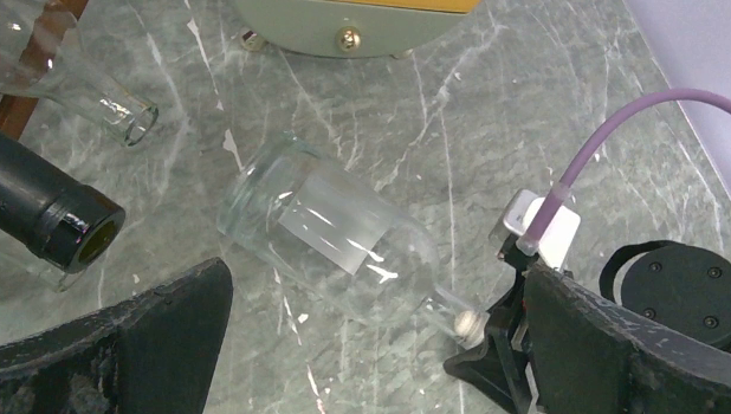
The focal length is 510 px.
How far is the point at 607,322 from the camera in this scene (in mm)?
95

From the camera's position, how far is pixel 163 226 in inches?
16.17

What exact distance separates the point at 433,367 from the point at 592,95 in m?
0.41

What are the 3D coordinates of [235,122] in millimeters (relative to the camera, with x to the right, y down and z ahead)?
(-114, -75, 461)

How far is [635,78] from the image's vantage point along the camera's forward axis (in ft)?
2.19

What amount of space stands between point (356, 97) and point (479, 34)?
0.19 meters

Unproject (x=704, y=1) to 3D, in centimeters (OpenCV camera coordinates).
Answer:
(46.6, -28.2, 66.7)

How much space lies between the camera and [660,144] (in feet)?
2.09

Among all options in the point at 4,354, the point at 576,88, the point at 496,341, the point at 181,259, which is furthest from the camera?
the point at 576,88

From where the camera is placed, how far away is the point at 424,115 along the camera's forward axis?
0.53 meters

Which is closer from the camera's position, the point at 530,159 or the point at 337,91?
the point at 337,91

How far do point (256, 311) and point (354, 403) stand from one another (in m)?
0.11

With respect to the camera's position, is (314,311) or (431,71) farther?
(431,71)

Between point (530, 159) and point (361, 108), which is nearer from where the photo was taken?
point (361, 108)

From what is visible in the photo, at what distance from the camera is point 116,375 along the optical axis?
3.47 inches

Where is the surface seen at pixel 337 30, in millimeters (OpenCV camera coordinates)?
(-24, -157, 455)

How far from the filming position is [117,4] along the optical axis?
466 millimetres

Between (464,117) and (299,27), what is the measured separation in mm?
201

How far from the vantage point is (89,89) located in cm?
28.2

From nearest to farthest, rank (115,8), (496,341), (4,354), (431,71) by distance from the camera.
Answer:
(4,354) < (496,341) < (115,8) < (431,71)

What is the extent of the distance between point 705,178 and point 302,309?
1.843 ft

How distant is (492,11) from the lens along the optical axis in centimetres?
61.9

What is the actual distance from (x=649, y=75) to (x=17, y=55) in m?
0.71
